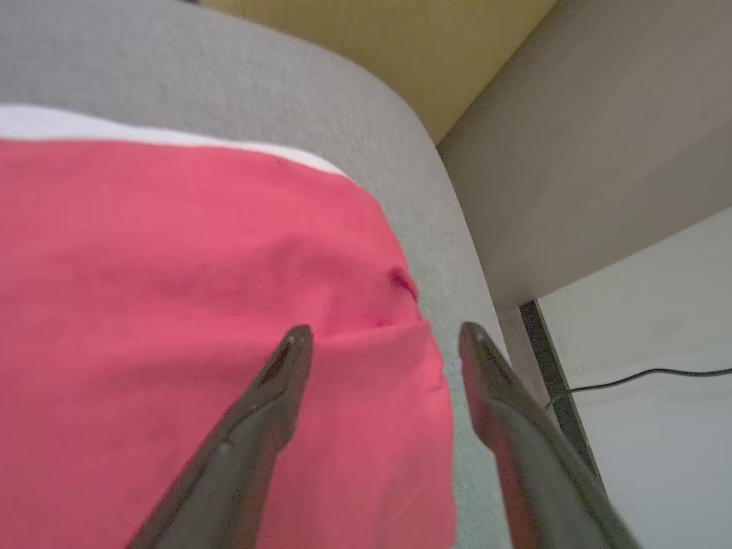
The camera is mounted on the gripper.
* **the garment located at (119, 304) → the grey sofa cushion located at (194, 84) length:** 123 mm
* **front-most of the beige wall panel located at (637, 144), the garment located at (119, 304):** The garment
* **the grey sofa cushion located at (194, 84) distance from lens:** 194 mm
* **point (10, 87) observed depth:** 148 mm
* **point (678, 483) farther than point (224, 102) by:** 311 mm
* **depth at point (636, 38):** 327 mm
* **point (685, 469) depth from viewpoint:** 501 mm
